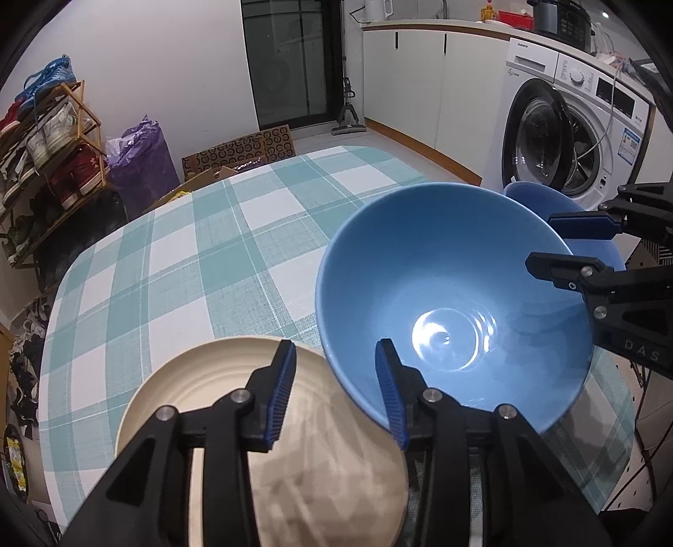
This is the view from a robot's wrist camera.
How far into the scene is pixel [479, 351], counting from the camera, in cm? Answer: 17.0 centimeters.
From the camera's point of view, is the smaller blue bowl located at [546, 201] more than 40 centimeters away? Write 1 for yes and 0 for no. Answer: 0
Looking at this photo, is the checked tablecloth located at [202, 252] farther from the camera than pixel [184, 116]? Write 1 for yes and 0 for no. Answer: 0
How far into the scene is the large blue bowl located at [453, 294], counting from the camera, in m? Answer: 0.198 meters.
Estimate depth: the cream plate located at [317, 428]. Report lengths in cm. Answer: 15.6 centimeters.
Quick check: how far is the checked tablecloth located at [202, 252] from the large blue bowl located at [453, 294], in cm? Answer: 28.4 centimeters.
